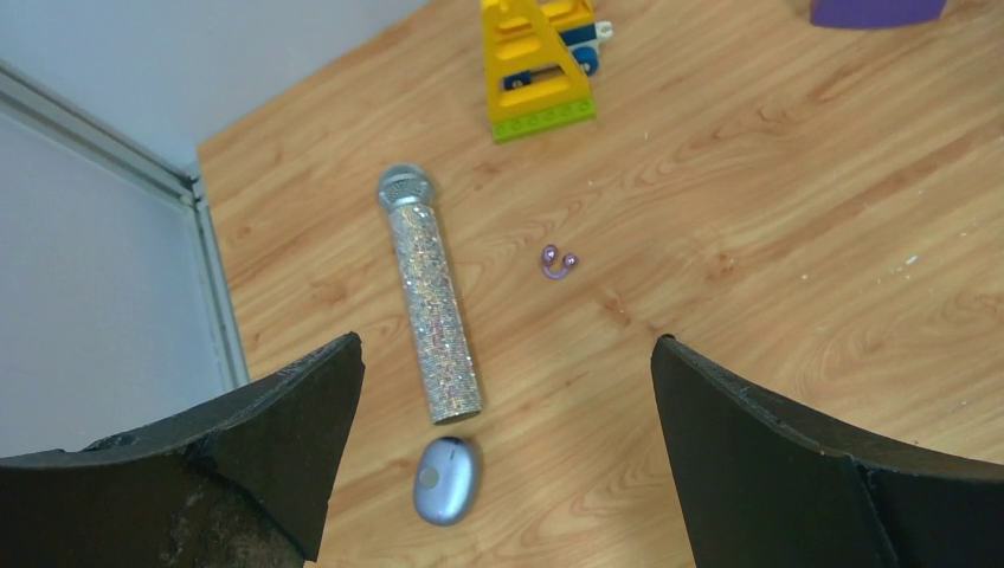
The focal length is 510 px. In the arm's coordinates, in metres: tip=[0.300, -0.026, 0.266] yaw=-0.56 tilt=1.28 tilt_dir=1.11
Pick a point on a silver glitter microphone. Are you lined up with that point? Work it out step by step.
Silver glitter microphone: at (451, 393)
Going straight down, the gripper lands at: (611, 434)
Gap right in the picture: about -0.112 m
Gap up in the picture: about 0.028 m
Picture right, in the arm's axes = (cos(yaw), sin(yaw)) = (cos(-0.56), sin(-0.56)) = (0.847, -0.531)
Picture up, in the arm's axes = (-sin(yaw), cos(yaw)) = (0.531, 0.847)
Move = gap right * picture right + gap up * picture up = -0.112 * (0.847, -0.531) + 0.028 * (0.531, 0.847) = (-0.080, 0.083) m
Goal = tip + move = (0.300, -0.026) + (-0.080, 0.083) = (0.220, 0.057) m
Length of the move = sqrt((-0.080)^2 + 0.083^2) = 0.115 m
Lined up (within 0.02 m)? 0.115 >= 0.02, so no
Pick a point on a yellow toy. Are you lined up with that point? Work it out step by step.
Yellow toy: at (545, 38)
Going straight down, the gripper lands at: (611, 434)
Gap right in the picture: about -0.022 m
Gap up in the picture: about 0.289 m
Picture right, in the arm's axes = (cos(yaw), sin(yaw)) = (cos(-0.56), sin(-0.56)) = (0.847, -0.531)
Picture up, in the arm's axes = (-sin(yaw), cos(yaw)) = (0.531, 0.847)
Move = gap right * picture right + gap up * picture up = -0.022 * (0.847, -0.531) + 0.289 * (0.531, 0.847) = (0.135, 0.256) m
Goal = tip + move = (0.300, -0.026) + (0.135, 0.256) = (0.435, 0.230) m
Length of the move = sqrt(0.135^2 + 0.256^2) = 0.289 m
Lined up (within 0.02 m)? 0.289 >= 0.02, so no
